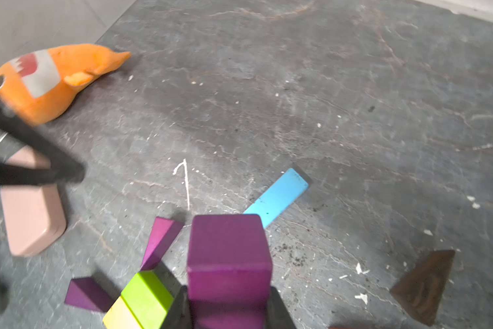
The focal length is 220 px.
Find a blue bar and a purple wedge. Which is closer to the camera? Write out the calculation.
Blue bar: pixel (278, 196), depth ≈ 25.3 cm
Purple wedge: pixel (228, 263), depth ≈ 7.5 cm
Depths: 7.5 < 25.3
Closer to the camera: purple wedge
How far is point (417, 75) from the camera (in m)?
0.276
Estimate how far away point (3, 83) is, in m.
0.329
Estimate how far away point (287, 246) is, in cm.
24.7
